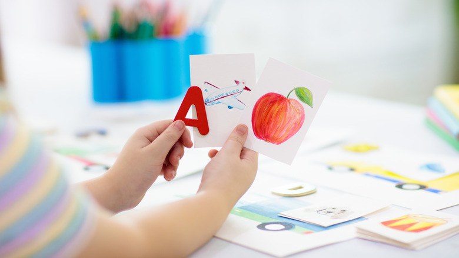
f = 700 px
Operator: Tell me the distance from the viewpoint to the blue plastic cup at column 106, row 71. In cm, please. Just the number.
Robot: 108.5
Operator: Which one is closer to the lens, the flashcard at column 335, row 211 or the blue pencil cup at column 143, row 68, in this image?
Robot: flashcard
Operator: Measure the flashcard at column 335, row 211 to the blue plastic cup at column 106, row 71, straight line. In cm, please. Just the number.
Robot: 54.1
